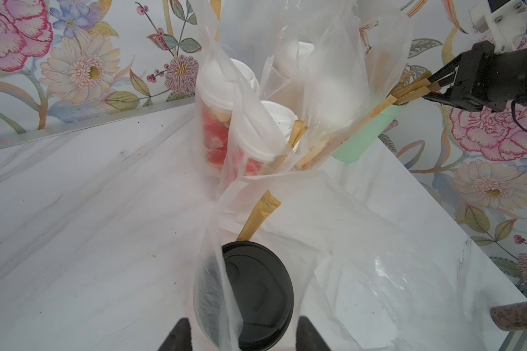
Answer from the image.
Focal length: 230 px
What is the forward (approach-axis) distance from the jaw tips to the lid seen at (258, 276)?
9.3 cm

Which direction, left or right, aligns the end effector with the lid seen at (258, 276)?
Right

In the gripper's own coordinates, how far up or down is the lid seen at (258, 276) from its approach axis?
Down 6.2 cm

